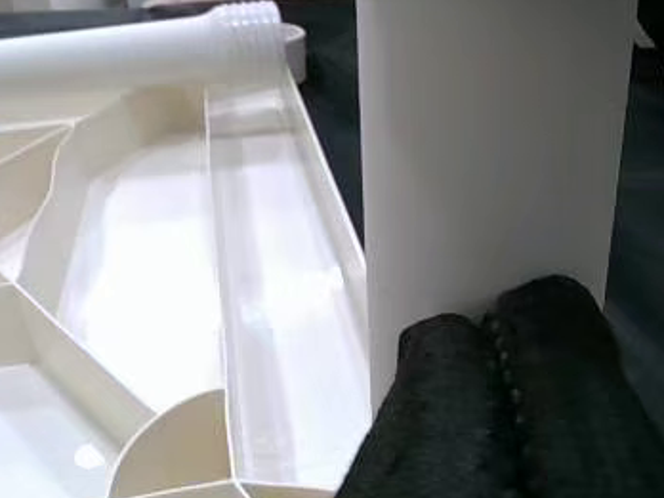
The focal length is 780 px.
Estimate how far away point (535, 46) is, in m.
0.086
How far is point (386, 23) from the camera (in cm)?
9.0
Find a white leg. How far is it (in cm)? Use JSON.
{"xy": [495, 29], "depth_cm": 8.5}
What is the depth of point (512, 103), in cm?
8.9
